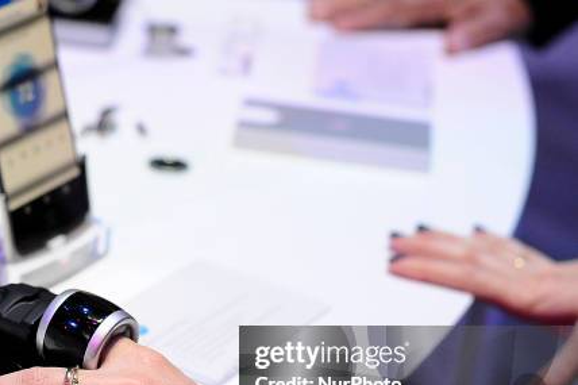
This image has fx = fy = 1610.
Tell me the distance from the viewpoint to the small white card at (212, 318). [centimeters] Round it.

92 cm.

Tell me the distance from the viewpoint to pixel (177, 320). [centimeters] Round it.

91 cm.

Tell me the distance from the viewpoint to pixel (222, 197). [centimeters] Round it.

107 cm.

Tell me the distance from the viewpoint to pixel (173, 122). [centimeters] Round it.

119 cm.

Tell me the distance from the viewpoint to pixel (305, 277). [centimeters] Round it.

97 cm.

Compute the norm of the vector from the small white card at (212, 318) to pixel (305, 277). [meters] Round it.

~0.08 m

